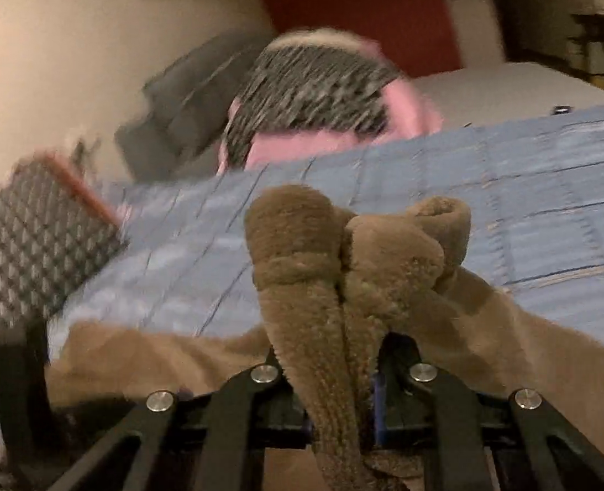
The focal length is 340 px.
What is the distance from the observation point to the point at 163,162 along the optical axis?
4.769ft

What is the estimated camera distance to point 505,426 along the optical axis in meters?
0.063

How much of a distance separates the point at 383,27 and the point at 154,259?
333.1 cm

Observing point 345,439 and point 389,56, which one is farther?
point 389,56

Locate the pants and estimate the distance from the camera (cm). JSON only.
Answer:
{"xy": [344, 260], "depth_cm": 10.3}

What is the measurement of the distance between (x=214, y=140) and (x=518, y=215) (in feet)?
4.971

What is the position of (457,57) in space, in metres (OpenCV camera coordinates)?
(1.542, -1.912, 2.817)

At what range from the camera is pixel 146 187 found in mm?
1058

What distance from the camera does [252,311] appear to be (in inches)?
18.14

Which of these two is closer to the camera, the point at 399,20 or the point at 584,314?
the point at 584,314

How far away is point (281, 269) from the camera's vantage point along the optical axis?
0.094 m

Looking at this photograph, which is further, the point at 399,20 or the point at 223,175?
the point at 399,20

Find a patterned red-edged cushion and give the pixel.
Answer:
[18, 249]

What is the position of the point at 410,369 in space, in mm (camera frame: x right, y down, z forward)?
(28, 33, 83)

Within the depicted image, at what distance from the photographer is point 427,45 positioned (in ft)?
9.344

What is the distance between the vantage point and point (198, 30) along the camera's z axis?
1.976 meters

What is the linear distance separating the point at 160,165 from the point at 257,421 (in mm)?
1563

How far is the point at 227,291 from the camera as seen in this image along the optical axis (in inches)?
20.51

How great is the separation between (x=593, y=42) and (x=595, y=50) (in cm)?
7.6
